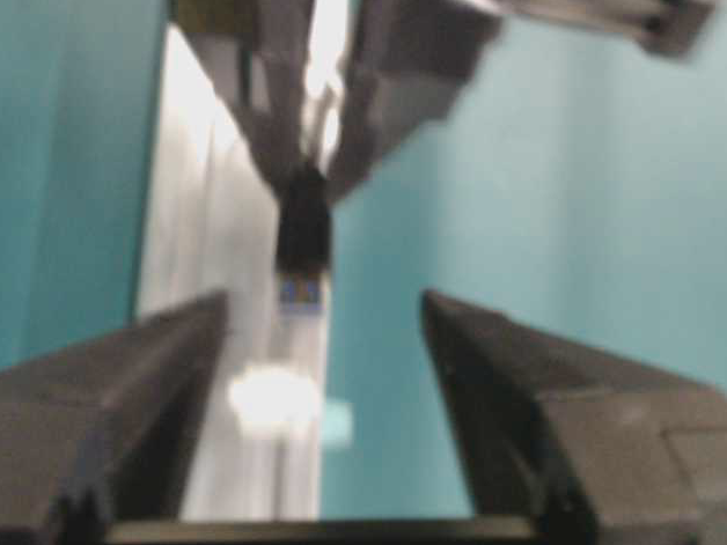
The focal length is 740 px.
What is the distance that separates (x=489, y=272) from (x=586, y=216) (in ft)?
0.148

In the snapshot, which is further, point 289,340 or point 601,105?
point 601,105

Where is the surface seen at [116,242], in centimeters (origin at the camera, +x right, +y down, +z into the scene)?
(-8.8, -1.1, 26.0)

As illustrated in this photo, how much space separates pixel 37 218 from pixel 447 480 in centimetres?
17.1

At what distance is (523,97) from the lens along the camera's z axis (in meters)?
0.291

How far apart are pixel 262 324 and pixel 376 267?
0.052 m

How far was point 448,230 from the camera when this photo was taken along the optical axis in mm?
275

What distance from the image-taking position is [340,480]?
0.817 feet

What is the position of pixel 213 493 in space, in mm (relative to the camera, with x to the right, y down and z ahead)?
(-45, 67, 222)

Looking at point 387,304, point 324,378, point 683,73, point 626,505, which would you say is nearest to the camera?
point 626,505

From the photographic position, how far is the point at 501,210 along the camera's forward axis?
279 mm

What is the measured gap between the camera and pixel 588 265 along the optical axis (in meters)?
0.278

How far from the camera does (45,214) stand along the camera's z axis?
0.856ft

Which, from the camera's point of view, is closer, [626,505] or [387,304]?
[626,505]

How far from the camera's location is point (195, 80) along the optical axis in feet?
0.854

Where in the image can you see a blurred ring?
(272, 395)

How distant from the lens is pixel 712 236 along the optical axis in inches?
11.25

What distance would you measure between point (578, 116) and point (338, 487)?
6.65 inches
